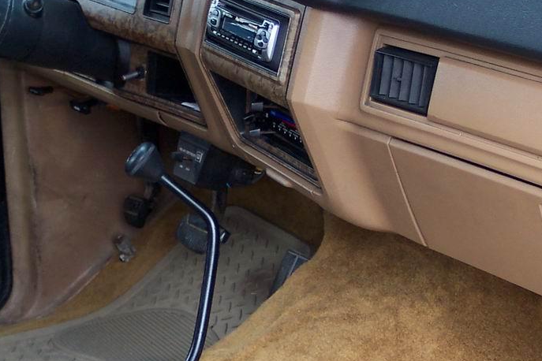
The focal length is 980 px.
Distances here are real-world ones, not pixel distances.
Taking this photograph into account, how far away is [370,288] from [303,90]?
762mm

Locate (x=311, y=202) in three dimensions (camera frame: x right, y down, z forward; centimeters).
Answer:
(11, 6, 260)

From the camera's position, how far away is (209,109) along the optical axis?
201 cm

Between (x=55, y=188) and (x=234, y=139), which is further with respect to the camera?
(x=55, y=188)

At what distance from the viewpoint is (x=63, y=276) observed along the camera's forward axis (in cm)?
277

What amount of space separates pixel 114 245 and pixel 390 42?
1512 mm

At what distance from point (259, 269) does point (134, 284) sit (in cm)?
39

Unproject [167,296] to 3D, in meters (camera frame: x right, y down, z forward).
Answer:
(-0.28, 0.32, 2.66)

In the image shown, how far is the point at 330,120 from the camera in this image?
5.38ft

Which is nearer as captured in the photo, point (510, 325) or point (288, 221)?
point (510, 325)

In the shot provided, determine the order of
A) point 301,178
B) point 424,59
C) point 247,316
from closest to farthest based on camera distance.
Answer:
point 424,59
point 301,178
point 247,316

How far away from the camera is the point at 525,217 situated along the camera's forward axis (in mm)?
1518

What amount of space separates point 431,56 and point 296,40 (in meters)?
0.24

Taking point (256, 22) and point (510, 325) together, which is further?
point (510, 325)

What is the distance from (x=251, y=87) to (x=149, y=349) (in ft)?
3.23

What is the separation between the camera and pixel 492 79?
4.61 ft

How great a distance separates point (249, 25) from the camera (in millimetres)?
1705

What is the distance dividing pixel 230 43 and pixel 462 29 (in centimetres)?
52

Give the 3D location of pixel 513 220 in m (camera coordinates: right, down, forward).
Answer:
(0.38, 0.06, 1.55)

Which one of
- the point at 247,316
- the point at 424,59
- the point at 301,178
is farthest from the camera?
the point at 247,316

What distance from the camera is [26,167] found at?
2.64 metres

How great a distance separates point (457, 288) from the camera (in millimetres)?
2185

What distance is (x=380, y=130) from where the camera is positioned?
1619 mm
